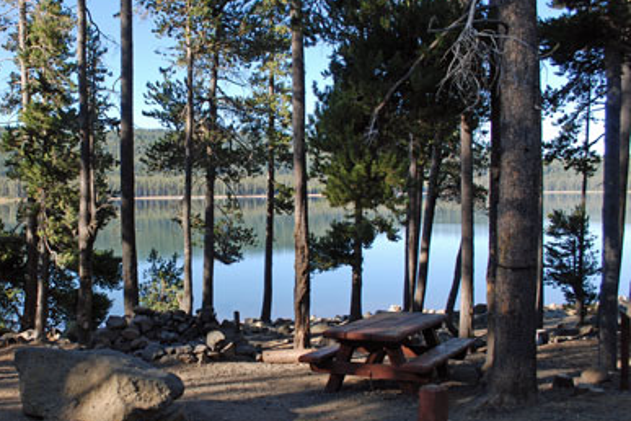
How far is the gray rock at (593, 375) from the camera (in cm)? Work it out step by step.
Edge pixels: (579, 375), (608, 375)
Physical size ≈ 35.0 cm
Size in the image = 608 - 579 = 29 px
Focal length ≈ 640 px
Distance from the camera = focal length × physical size / size in the image = 640 × 35.0 / 29 = 772.4 cm
